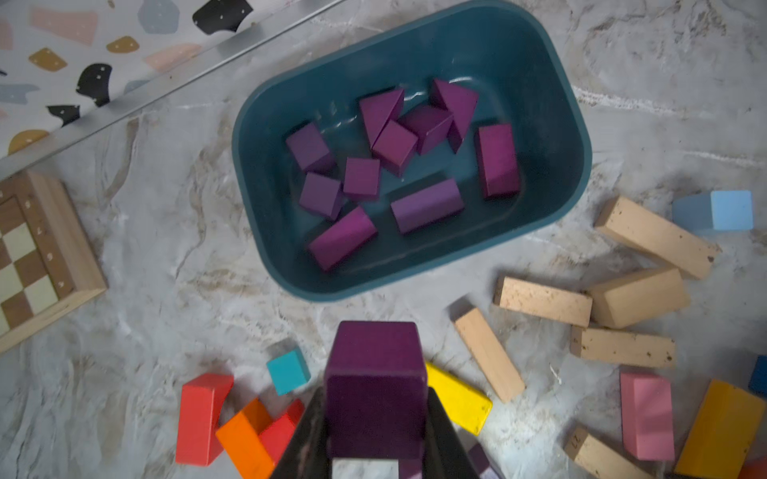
With equal real widths, which would appear wider in the image: the purple cube at pixel [376, 368] or the yellow bar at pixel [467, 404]?
The purple cube

If held right in front of the wrist camera, which would block less of the view, the purple cube at pixel [376, 368] or the oblong plastic storage bin at pixel [483, 45]?
The purple cube

Would it be a mistake to say the oblong plastic storage bin at pixel [483, 45] is bigger than the purple cube at pixel [376, 368]?
No

